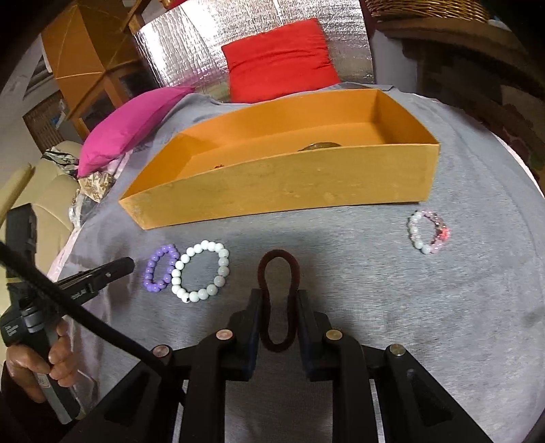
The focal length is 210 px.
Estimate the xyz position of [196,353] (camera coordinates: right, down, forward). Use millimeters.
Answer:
(-29, 40, 63)

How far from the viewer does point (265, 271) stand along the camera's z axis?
0.171 metres

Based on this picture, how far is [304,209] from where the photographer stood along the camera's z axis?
0.654ft

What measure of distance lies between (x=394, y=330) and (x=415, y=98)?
504 mm

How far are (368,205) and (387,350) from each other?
146 millimetres

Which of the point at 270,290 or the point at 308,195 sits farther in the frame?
the point at 308,195

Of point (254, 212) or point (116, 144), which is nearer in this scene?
point (254, 212)

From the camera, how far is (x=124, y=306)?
0.194 m

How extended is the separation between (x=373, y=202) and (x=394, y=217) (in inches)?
0.95

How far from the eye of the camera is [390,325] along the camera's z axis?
4.62 inches

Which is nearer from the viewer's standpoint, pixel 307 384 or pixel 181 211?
pixel 307 384

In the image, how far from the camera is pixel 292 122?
0.303 meters

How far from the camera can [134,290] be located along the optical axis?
0.204 meters

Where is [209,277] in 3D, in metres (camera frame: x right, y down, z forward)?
(-0.060, 0.034, 0.182)

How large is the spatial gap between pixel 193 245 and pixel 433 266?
230 millimetres

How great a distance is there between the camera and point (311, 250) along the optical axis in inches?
6.70

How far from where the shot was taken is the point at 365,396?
0.044 metres
